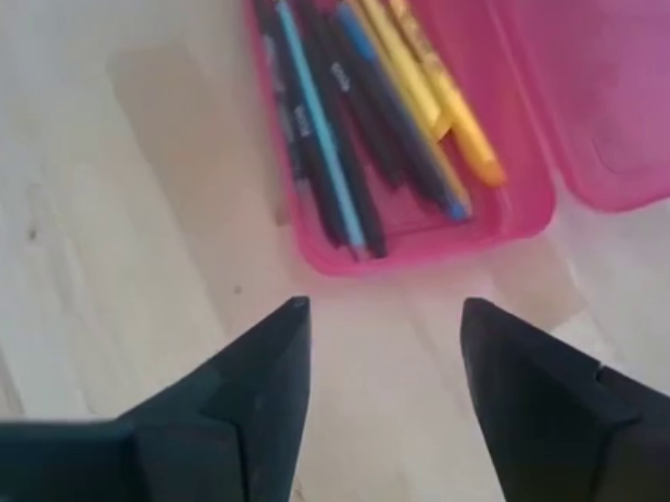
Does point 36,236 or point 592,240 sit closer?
point 36,236

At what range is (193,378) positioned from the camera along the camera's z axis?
0.230 ft

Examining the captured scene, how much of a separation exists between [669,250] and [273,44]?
11.13 inches

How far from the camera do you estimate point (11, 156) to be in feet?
0.865

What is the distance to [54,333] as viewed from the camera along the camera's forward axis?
243 mm

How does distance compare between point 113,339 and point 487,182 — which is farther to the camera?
point 487,182

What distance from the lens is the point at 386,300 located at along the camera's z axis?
0.279 meters

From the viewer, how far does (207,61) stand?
0.301 m

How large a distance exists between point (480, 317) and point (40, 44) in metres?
0.302

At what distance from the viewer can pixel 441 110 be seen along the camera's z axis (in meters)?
0.306

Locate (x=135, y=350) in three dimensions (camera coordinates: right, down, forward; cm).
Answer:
(-9.7, 4.9, 24.8)

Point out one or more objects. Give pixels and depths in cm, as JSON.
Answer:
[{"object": "tray", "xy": [520, 201], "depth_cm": 30.3}]

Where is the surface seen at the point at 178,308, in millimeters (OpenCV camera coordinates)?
(-79, 29, 257)

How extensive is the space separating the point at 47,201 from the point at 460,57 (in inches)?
10.40

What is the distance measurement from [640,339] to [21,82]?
386 millimetres

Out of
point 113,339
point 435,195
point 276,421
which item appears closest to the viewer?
point 276,421

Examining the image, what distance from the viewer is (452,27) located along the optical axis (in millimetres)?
339

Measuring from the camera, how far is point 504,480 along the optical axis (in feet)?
0.279
